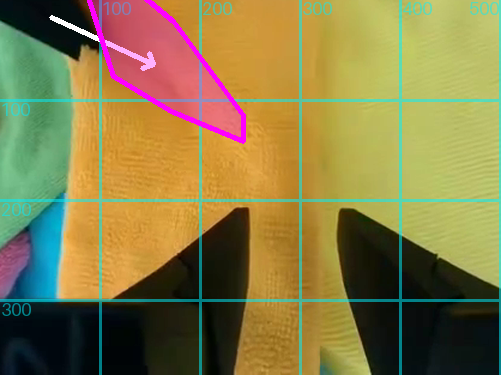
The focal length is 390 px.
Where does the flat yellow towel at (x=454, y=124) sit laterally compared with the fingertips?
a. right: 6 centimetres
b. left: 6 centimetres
a
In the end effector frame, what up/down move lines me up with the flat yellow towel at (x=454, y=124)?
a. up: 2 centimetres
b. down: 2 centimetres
a
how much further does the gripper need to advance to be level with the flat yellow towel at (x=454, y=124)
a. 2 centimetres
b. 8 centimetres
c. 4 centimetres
c
